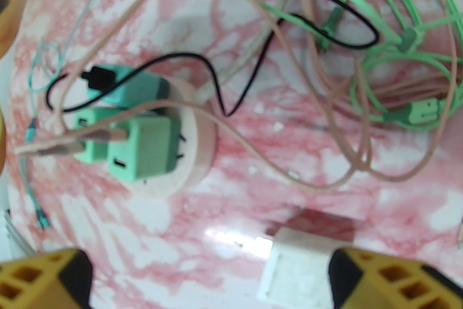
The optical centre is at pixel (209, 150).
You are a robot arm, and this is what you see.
**Question:** Measured from the gripper fingertips, where does the teal plug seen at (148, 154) sit? Use meters and the camera axes x right, y down, z forward, and give x, y, z.
**Answer:** [-0.041, -0.037, 0.083]

**Question:** Along the camera axes (x right, y down, z forward), how far is the white adapter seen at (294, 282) from the camera in each direction? Give signed values in meters.
**Answer:** [0.055, 0.096, 0.156]

